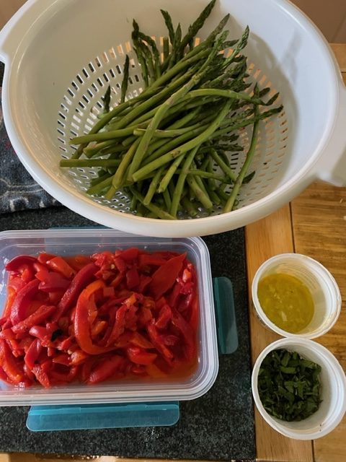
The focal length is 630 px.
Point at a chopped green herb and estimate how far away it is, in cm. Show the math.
Location: (289, 385)
Opposite edges: (274, 350), (303, 419)
Size in pixels = sqrt((303 - 274)^2 + (419 - 350)^2) = 75 px
Real size: about 6.1 cm
Distance from the camera = focal length * real size / size in pixels = 630 * 6.1 / 75 = 51.2 cm
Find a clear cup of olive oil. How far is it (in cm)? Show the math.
Location: (295, 296)
Opposite edges: (257, 270), (335, 322)
Size in pixels = sqrt((335 - 257)^2 + (322 - 270)^2) = 94 px
Real size: about 7.9 cm
Distance from the camera = focal length * real size / size in pixels = 630 * 7.9 / 94 = 52.9 cm
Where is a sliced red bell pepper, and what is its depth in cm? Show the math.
Location: (84, 320)
Opposite edges: (81, 270), (87, 352)
Size in pixels = sqrt((87 - 81)^2 + (352 - 270)^2) = 82 px
Real size: about 6.7 cm
Distance from the camera = focal length * real size / size in pixels = 630 * 6.7 / 82 = 51.5 cm
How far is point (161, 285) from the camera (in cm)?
54.5
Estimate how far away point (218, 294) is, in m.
0.556
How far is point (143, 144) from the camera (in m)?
0.489
